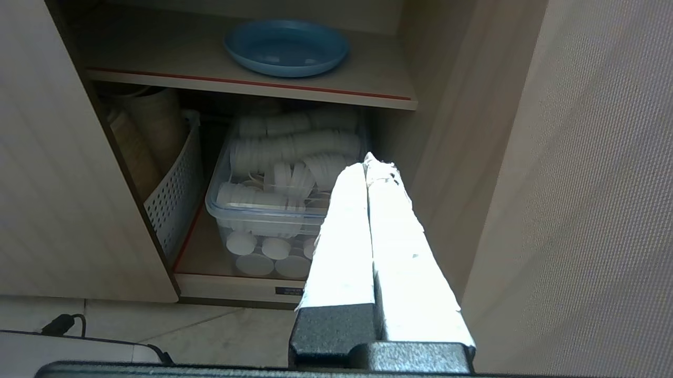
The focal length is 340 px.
Question: From this vantage point, how far off is the dish at (286, 48) in cm?
Answer: 58.6 cm

Question: How far off is the point at (583, 138) from whoever took this picture in cm?
Answer: 20.0 cm

Question: How much distance separates the camera from the box at (273, 220) in cm?
Answer: 57.2 cm

Question: What's the camera's distance to the point at (527, 76) in cm?
Answer: 24.9 cm

Question: How far away does the point at (172, 49) sit from the point where this was shot in cm?
Answer: 53.2 cm

